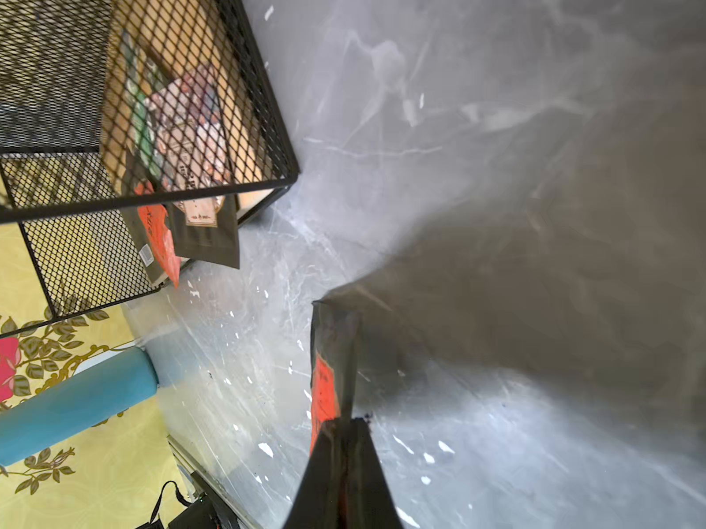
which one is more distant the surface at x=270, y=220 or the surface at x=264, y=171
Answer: The surface at x=270, y=220 is further.
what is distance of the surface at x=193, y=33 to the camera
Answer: Maybe 13 cm.
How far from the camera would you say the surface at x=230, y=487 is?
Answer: 39 cm.
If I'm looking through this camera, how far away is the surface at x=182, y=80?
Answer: I'd say 14 cm.
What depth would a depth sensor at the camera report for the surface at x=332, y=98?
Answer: The camera is 11 cm from the surface at x=332, y=98.
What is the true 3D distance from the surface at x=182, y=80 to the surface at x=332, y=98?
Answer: ~9 cm
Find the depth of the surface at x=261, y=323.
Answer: Looks like 19 cm.
